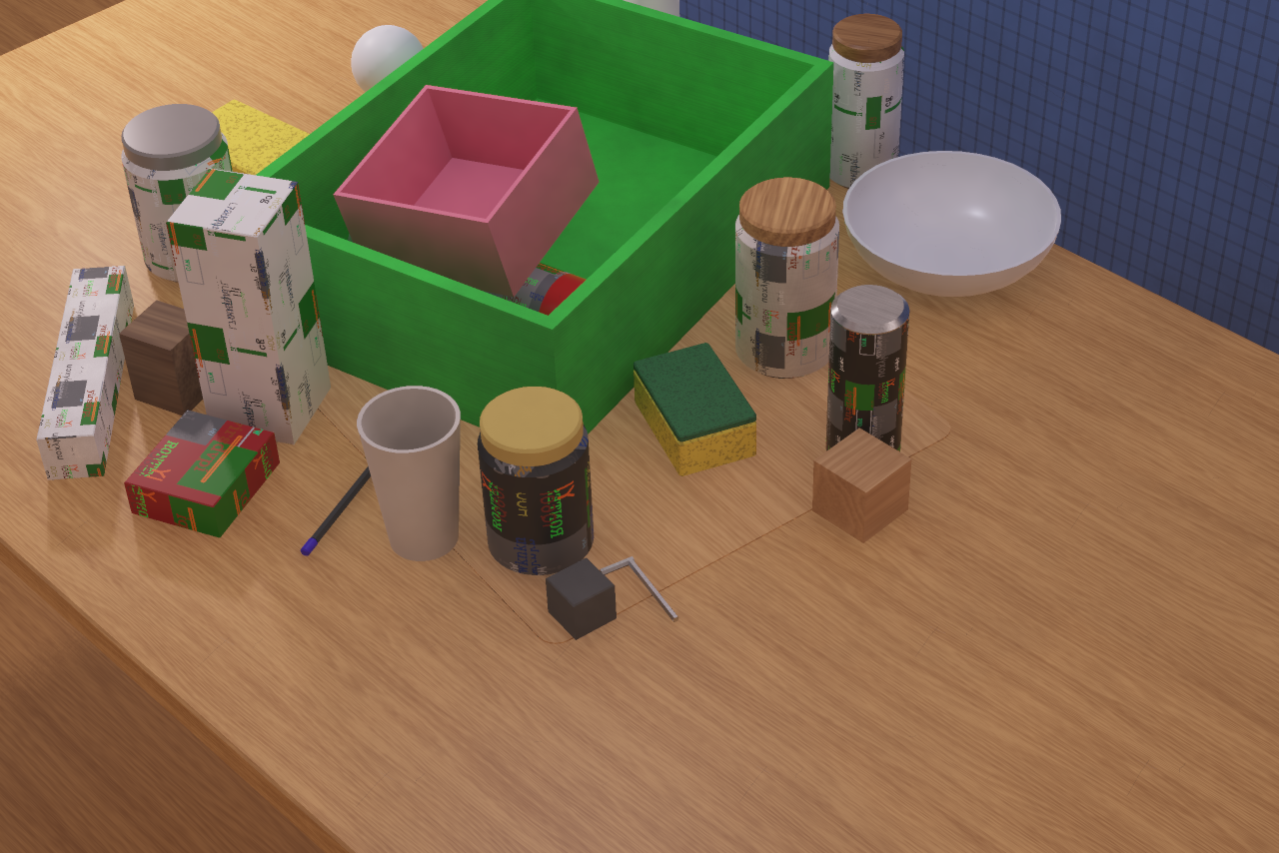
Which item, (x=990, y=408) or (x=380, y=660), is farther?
(x=990, y=408)

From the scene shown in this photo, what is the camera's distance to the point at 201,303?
4.896 feet

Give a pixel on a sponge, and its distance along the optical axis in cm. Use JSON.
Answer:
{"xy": [694, 409], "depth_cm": 151.6}

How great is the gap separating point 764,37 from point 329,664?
0.968 meters

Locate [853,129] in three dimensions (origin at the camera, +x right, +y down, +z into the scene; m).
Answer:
(0.174, -0.242, 1.740)

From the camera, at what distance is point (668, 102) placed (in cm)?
181.7

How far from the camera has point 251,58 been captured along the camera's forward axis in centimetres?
197.6

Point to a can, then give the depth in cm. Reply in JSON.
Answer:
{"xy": [867, 365], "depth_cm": 144.6}

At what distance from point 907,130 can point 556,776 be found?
931mm

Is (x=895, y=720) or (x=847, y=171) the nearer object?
(x=895, y=720)

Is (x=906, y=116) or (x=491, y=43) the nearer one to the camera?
(x=491, y=43)

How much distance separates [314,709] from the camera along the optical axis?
1365 millimetres

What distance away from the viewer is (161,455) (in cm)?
150.9

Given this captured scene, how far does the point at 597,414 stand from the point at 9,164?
63.1cm

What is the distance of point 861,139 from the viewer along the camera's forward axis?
5.724 ft

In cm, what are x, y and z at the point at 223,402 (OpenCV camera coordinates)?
(-30.1, -1.8, 155.1)

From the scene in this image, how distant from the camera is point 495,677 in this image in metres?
1.381

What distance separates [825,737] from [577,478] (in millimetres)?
234

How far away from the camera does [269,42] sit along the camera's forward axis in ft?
6.552
